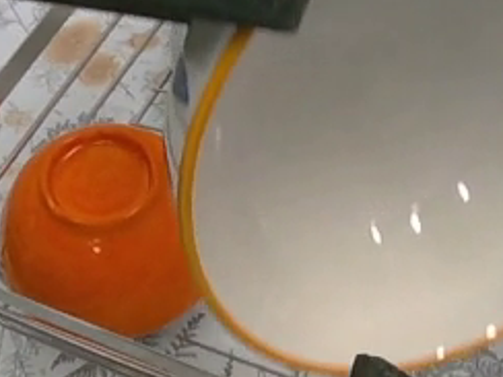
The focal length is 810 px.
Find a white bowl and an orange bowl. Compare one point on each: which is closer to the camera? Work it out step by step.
White bowl: at (417, 165), depth ~ 19.6 cm
Orange bowl: at (91, 233), depth ~ 36.5 cm
Compare the depths: 19.6 < 36.5
Answer: white bowl
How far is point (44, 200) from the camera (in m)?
0.37
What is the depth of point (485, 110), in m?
0.19
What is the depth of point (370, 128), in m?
0.19
